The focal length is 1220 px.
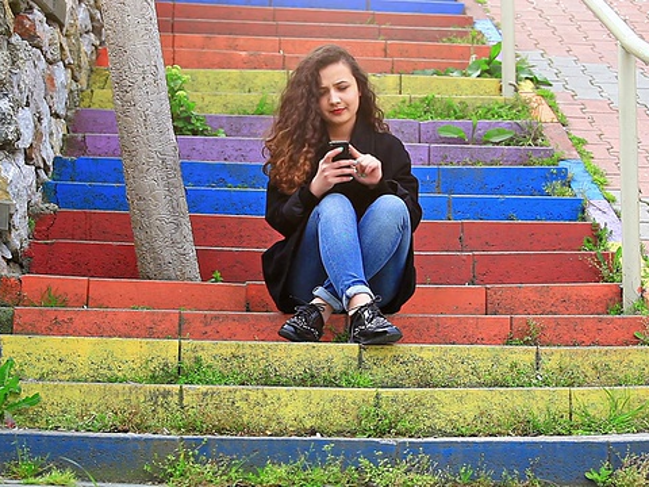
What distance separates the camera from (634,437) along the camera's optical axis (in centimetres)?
386

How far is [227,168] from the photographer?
6428 mm

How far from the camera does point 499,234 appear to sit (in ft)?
19.3

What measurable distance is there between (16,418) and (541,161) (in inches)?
147

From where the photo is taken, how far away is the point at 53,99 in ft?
20.5

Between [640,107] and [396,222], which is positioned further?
[640,107]

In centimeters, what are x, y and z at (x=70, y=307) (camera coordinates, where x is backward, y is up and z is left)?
(-500, -26, 105)

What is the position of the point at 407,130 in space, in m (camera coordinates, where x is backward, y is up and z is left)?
(-7.00, 0.65, -0.48)

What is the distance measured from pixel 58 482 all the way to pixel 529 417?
4.99 ft

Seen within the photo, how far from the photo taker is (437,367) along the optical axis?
4.32m

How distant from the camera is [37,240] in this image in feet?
18.7

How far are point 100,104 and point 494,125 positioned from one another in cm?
233

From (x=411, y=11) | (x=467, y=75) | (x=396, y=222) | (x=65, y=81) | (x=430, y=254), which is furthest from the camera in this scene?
(x=411, y=11)

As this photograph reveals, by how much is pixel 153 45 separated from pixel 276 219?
1252 mm

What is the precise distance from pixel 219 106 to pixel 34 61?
6.23 ft

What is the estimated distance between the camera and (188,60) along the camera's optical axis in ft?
26.9

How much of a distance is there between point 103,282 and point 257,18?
458 cm

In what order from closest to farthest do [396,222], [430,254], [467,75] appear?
1. [396,222]
2. [430,254]
3. [467,75]

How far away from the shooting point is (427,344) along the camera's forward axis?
177 inches

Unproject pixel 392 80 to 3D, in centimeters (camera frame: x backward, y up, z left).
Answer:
(-781, 104, -44)

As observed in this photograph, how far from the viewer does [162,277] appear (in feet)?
17.5

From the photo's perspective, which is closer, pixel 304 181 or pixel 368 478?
pixel 368 478

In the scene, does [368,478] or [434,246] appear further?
[434,246]
